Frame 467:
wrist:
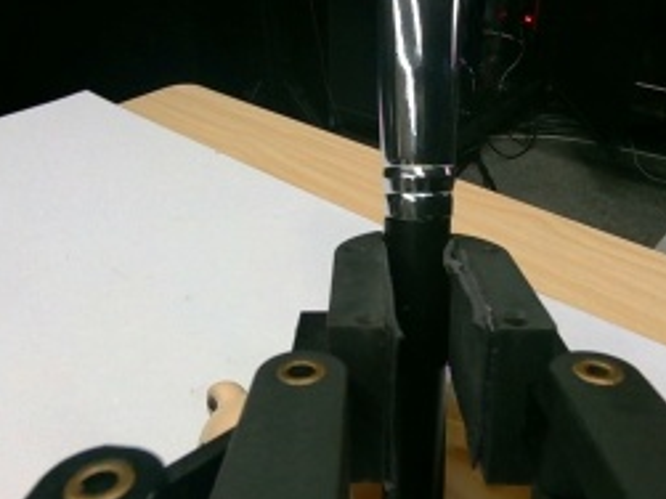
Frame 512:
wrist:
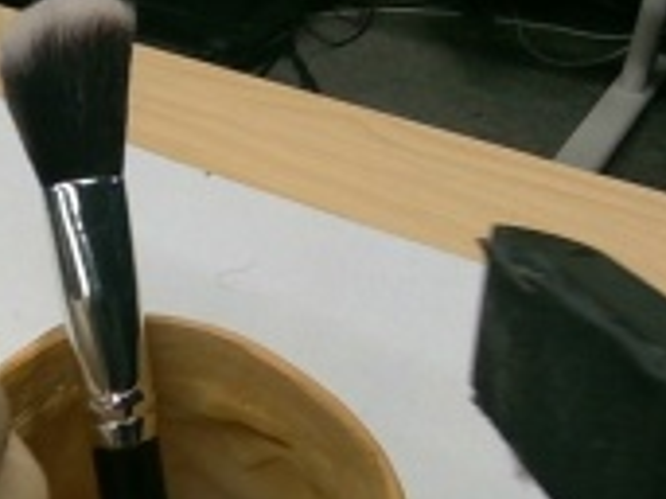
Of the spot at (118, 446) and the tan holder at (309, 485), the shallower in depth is the spot at (118, 446).
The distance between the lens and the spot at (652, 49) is 153 cm.
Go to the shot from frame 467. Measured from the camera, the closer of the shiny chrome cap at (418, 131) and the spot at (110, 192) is the shiny chrome cap at (418, 131).
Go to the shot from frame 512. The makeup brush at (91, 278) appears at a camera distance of 14 cm.
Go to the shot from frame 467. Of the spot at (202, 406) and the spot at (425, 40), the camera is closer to the spot at (425, 40).
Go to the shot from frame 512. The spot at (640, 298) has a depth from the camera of 9 cm.
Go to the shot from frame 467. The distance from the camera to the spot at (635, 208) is 149 cm.
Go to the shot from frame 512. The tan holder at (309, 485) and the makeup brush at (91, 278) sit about 6 cm from each other.
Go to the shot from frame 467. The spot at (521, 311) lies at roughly 7 cm from the camera.
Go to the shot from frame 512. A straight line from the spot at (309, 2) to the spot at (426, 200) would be 158 cm long.
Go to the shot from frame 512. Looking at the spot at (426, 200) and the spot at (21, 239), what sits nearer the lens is the spot at (21, 239).
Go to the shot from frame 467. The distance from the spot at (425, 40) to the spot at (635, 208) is 162 cm.
